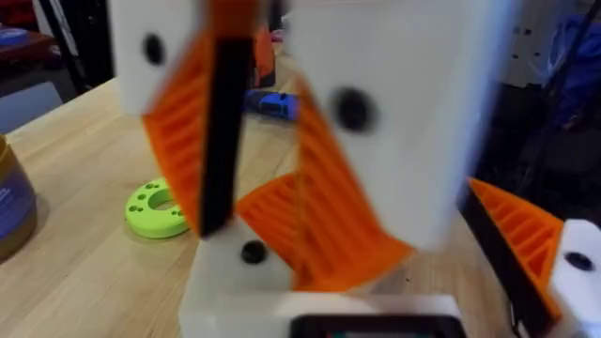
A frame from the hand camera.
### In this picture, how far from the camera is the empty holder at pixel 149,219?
Approximately 370 millimetres.

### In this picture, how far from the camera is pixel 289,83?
Approximately 710 millimetres.

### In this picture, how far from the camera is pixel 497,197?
Approximately 196 millimetres.

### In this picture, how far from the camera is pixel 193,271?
Approximately 124 millimetres.

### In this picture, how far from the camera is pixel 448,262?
Approximately 349 millimetres.

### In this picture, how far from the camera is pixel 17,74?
Approximately 2465 millimetres.

